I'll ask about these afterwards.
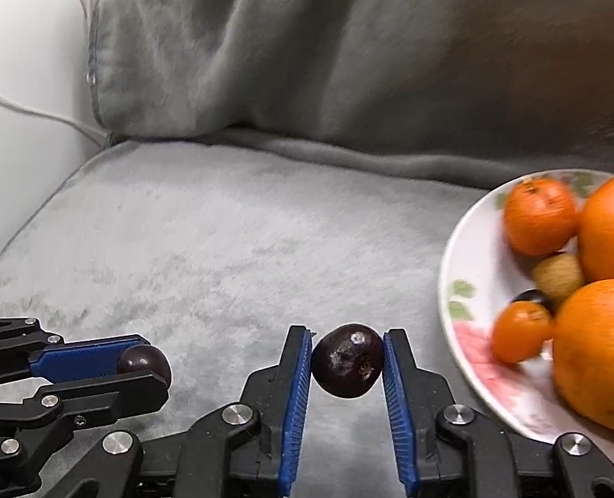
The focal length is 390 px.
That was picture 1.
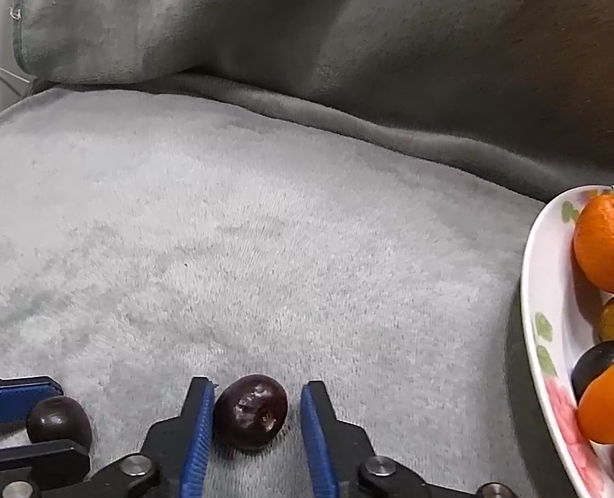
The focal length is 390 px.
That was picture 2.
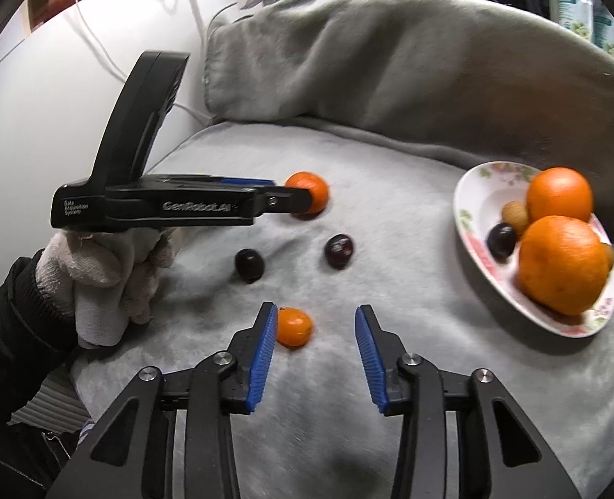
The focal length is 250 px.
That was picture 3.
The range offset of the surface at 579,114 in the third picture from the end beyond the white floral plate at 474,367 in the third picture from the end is 4.4 centimeters.
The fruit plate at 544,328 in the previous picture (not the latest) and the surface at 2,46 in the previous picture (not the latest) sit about 49.3 centimeters from each other.
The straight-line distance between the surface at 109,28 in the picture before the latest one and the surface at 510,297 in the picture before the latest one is 33.1 centimeters.
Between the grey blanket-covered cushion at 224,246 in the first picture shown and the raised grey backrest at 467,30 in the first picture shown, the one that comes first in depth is the raised grey backrest.
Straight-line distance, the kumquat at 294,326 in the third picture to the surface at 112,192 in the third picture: 12.2 centimeters.
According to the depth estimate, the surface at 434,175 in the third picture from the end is 27.2 centimeters from the camera.
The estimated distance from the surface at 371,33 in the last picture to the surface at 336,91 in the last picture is 9.8 centimeters.
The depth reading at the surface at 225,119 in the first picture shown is 34.8 centimeters.
